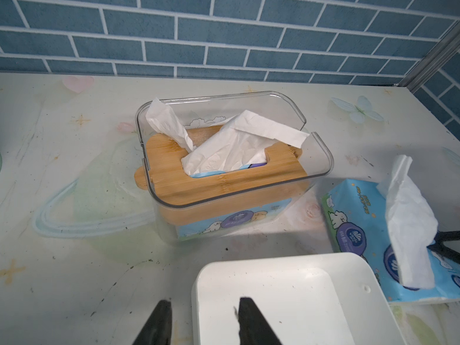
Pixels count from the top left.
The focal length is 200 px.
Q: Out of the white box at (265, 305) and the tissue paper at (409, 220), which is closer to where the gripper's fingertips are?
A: white box
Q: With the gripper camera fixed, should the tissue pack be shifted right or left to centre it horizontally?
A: left
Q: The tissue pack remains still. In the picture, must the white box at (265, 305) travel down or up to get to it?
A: up
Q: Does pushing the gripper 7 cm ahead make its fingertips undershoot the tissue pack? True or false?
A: True.
